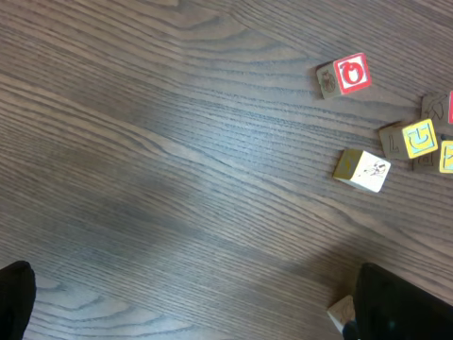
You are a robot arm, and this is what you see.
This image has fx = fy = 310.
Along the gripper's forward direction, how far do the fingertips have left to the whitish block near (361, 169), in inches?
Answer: 6.9 inches
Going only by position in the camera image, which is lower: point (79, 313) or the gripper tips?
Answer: point (79, 313)
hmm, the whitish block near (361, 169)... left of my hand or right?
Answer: right
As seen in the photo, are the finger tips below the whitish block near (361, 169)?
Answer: yes
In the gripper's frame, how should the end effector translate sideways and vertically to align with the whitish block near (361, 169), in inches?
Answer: right: 6.1 inches, then down: 1.8 inches
